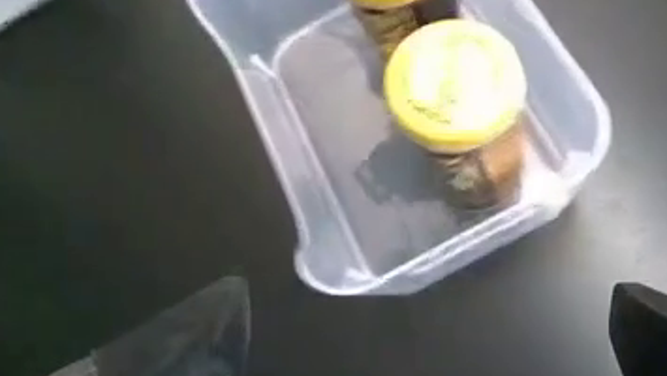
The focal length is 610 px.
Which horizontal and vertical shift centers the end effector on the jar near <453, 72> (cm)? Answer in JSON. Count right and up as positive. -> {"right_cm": 1.8, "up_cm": 2.2}
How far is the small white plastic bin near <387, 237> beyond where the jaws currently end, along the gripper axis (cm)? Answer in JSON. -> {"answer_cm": 20.8}
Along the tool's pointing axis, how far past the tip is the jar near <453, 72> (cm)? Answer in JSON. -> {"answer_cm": 12.9}
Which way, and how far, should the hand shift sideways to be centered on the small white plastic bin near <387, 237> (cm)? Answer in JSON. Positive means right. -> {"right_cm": -0.4}
